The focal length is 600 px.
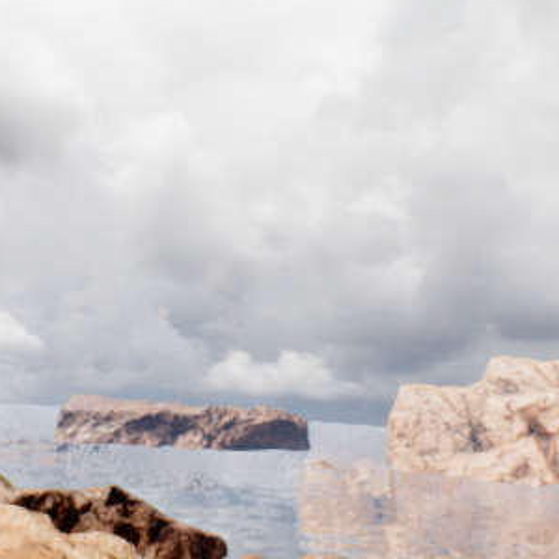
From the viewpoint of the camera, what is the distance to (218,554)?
79.0 metres

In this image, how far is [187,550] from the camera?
244 ft

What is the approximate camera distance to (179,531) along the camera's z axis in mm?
75208

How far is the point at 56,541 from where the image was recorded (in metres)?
48.8

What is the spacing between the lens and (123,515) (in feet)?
228

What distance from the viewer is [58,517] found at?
206ft

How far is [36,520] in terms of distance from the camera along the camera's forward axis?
50009 millimetres

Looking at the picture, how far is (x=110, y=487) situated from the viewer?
70.3 metres
